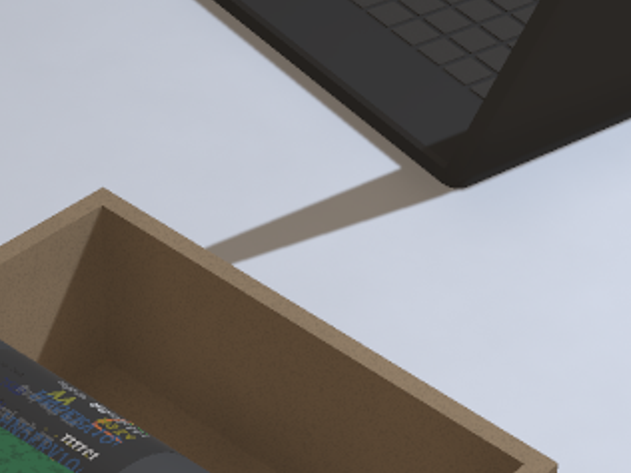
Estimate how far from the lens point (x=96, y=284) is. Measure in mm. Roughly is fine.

From where the picture was taken, point (x=96, y=284) is about 717 millimeters away.

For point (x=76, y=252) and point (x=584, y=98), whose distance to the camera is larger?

Seen from the camera, of point (x=76, y=252) and point (x=584, y=98) the further one is point (x=584, y=98).

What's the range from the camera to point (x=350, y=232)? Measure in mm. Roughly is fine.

The distance between the lens and point (x=350, y=232) is 813 millimeters.

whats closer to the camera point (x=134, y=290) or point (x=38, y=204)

Checking point (x=134, y=290) against point (x=38, y=204), the one with less depth is point (x=134, y=290).

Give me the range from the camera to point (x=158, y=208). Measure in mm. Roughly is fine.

In camera coordinates, point (x=158, y=208) has a depth of 821 millimeters.

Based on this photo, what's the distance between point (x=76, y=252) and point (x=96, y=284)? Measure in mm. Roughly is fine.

The segment joining point (x=76, y=252) and point (x=96, y=284) has a length of 21 millimeters.

